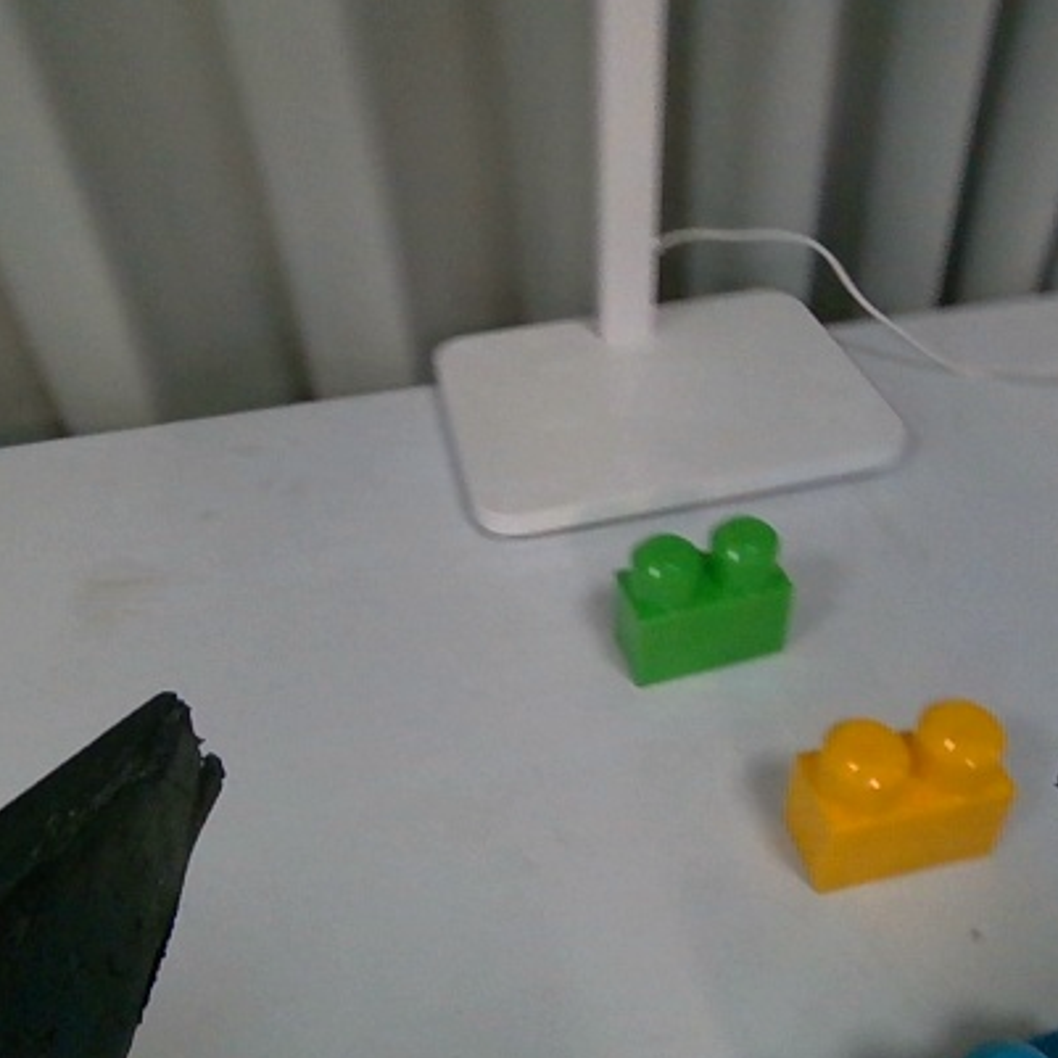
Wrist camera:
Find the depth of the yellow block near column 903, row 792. roughly 33.0 cm
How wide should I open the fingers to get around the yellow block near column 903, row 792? roughly 7.3 cm
